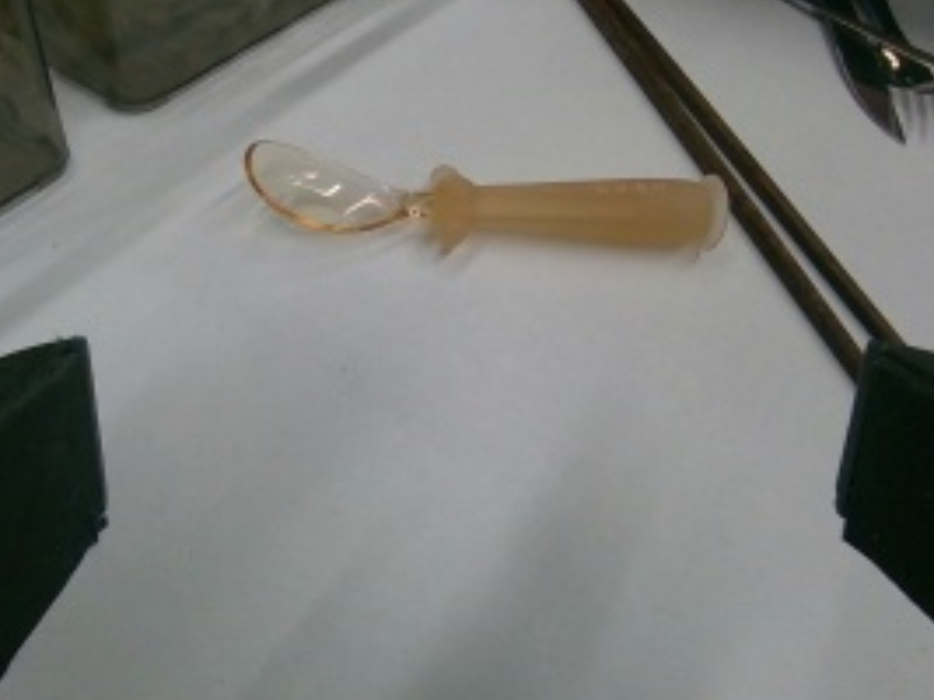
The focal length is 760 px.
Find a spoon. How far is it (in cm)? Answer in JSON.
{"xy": [662, 215], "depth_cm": 21.2}
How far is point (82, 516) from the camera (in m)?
0.084
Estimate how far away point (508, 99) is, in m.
0.255
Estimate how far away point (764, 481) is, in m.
0.171
